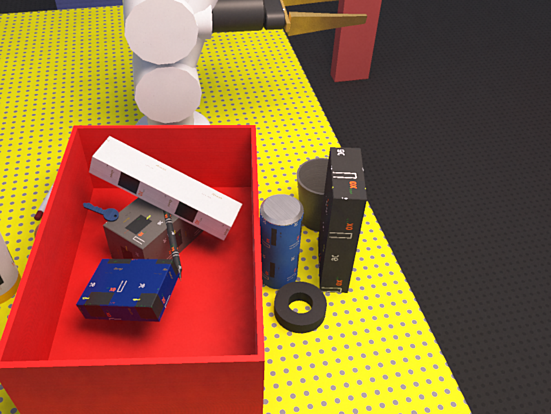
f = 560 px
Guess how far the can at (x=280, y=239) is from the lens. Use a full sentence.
The distance from the camera to the can at (x=280, y=239) is 0.679 m.

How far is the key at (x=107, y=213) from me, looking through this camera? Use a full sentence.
The distance between the lens and the key at (x=107, y=213) is 0.737 m.

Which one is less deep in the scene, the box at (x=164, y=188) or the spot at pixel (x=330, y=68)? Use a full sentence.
Of the box at (x=164, y=188) and the spot at pixel (x=330, y=68), nearest the camera position is the box at (x=164, y=188).

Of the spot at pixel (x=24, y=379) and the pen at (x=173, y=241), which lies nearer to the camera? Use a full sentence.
In the depth comparison of the spot at pixel (x=24, y=379) and the pen at (x=173, y=241), the closer one is the spot at pixel (x=24, y=379).

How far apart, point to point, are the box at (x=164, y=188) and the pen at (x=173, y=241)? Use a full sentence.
The pen at (x=173, y=241) lies at a distance from the box at (x=164, y=188) of about 0.071 m.

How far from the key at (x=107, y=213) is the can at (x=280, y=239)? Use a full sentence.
The real-world distance between the can at (x=280, y=239) and the key at (x=107, y=213) is approximately 0.237 m.

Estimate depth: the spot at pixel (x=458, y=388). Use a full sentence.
The camera sees the spot at pixel (x=458, y=388) at a depth of 0.661 m.

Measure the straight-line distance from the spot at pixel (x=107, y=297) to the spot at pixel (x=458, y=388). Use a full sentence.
The straight-line distance between the spot at pixel (x=107, y=297) and the spot at pixel (x=458, y=388) is 0.425 m.

